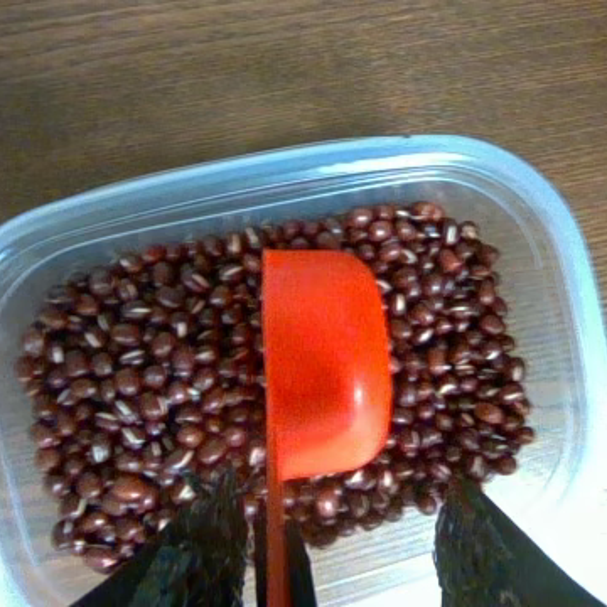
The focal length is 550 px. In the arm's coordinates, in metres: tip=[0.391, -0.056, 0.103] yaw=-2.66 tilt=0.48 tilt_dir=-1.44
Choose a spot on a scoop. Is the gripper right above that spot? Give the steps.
Scoop: pixel (326, 329)
Going straight down, the gripper lands at: (318, 439)
Gap right in the image ≈ 0.003 m
Gap up in the image ≈ 0.029 m
Image right, in the arm's axes = (cos(yaw), sin(yaw)) = (cos(-2.66), sin(-2.66)) = (-0.886, -0.463)
Image up, in the arm's axes = (-sin(yaw), cos(yaw)) = (0.463, -0.886)
Move = gap right × image right + gap up × image up = 0.003 × (-0.886, -0.463) + 0.029 × (0.463, -0.886) = (0.011, -0.027) m
Goal = tip + move = (0.391, -0.056) + (0.011, -0.027) = (0.402, -0.083) m
Distance to move = √(0.011² + (-0.027)²) = 0.029 m
Lined up (within 0.02 m)? 0.029 ≥ 0.02, so no
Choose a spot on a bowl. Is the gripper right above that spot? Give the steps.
Bowl: pixel (304, 182)
Going straight down, the gripper lands at: (318, 439)
Gap right in the image ≈ -0.004 m
Gap up in the image ≈ 0.065 m
Image right, in the arm's axes = (cos(yaw), sin(yaw)) = (cos(-2.66), sin(-2.66)) = (-0.886, -0.463)
Image up, in the arm's axes = (-sin(yaw), cos(yaw)) = (0.463, -0.886)
Move = gap right × image right + gap up × image up = -0.004 × (-0.886, -0.463) + 0.065 × (0.463, -0.886) = (0.034, -0.056) m
Goal = tip + move = (0.391, -0.056) + (0.034, -0.056) = (0.425, -0.112) m
Distance to move = √(0.034² + (-0.056)²) = 0.066 m
Lined up (within 0.02 m)? 0.066 ≥ 0.02, so no
